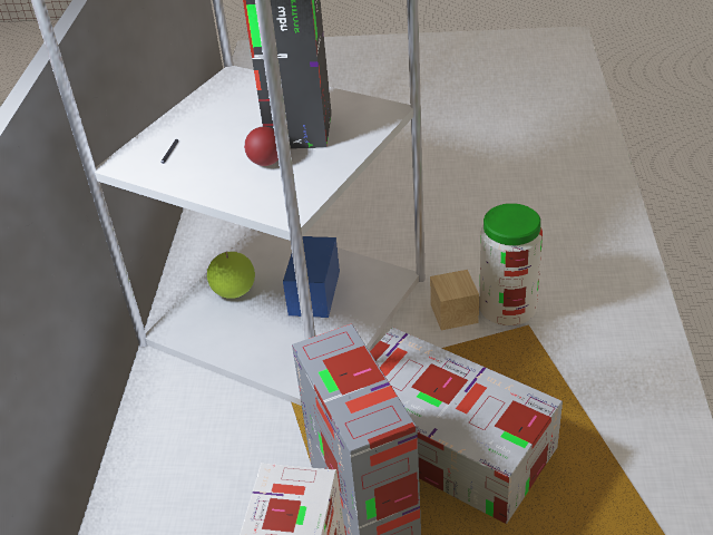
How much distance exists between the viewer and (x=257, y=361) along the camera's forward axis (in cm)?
114.0

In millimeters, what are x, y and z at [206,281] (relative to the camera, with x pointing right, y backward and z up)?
(-207, -1265, -19)

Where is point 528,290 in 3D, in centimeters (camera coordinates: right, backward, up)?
(21.4, -113.7, -2.8)

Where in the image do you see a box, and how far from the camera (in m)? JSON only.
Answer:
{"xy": [359, 434], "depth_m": 0.791}

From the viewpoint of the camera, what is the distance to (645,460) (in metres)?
1.00

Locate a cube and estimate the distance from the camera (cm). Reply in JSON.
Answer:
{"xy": [455, 299], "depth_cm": 114.9}

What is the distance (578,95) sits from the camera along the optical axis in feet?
5.25

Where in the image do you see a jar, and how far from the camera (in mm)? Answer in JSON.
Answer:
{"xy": [509, 263], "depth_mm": 1102}

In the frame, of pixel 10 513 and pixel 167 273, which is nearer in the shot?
pixel 10 513

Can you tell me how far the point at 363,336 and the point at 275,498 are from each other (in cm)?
55.7

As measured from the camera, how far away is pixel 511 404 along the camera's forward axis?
3.189 feet

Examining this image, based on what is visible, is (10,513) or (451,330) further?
(451,330)

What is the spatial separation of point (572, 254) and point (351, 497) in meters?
0.58

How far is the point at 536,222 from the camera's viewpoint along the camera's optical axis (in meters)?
1.10

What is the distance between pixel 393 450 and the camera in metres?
0.80

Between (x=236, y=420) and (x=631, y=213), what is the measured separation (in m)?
0.65

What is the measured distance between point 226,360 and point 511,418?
1.240 ft

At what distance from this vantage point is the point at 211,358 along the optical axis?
1.15 metres

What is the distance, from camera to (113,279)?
1.23m
